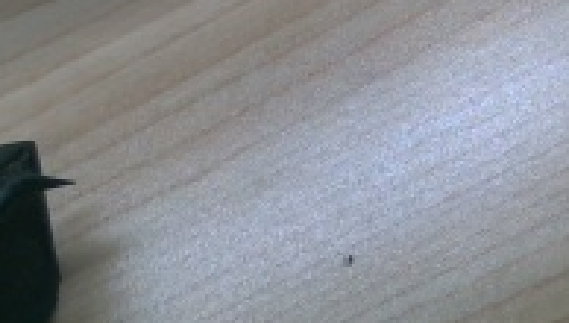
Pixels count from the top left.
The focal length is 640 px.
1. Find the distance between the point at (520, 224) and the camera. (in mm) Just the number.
99
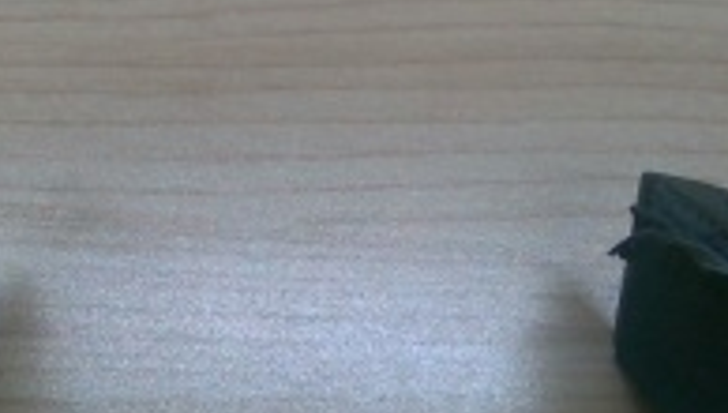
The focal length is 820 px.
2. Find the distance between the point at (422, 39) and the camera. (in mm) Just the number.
129
